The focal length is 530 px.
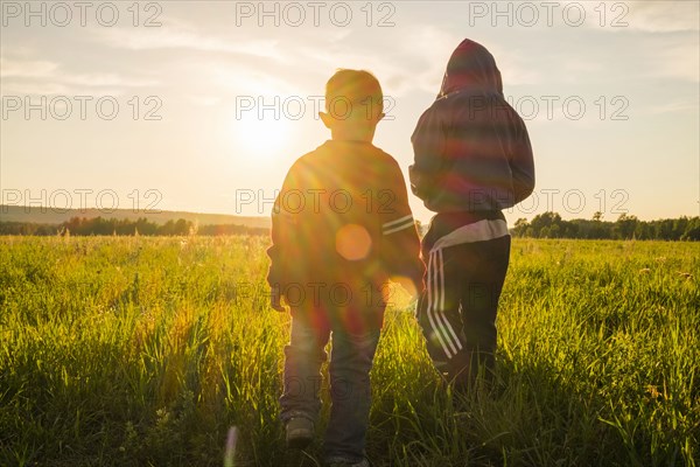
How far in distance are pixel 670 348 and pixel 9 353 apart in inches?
171

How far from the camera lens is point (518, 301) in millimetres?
5672

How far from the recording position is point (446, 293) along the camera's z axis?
10.8ft

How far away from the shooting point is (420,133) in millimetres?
3346

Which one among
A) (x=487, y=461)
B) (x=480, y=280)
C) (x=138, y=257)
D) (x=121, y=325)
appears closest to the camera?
(x=487, y=461)

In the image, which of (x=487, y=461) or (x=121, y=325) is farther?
(x=121, y=325)

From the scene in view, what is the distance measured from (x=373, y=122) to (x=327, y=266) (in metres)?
0.81

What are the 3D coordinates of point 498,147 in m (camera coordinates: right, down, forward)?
(0.92, -0.53, 3.31)

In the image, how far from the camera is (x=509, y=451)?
2.60 meters

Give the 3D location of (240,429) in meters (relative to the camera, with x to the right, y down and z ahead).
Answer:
(-0.57, 1.01, 2.77)

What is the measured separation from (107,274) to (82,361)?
12.8ft

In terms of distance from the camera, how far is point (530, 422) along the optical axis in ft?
8.91

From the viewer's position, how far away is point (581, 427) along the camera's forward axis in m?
2.69

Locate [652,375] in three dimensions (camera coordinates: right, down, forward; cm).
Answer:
(183, 86, 322)

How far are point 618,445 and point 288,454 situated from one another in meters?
1.60

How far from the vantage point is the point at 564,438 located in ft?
8.82

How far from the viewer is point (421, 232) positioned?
538 cm

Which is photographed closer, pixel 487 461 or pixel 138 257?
pixel 487 461

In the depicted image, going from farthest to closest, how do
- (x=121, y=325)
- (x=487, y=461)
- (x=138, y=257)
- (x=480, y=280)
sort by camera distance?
(x=138, y=257) → (x=121, y=325) → (x=480, y=280) → (x=487, y=461)

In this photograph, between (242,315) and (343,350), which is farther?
(242,315)

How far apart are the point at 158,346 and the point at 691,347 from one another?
369 cm

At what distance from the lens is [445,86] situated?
357 centimetres

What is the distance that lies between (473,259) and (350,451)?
4.48ft
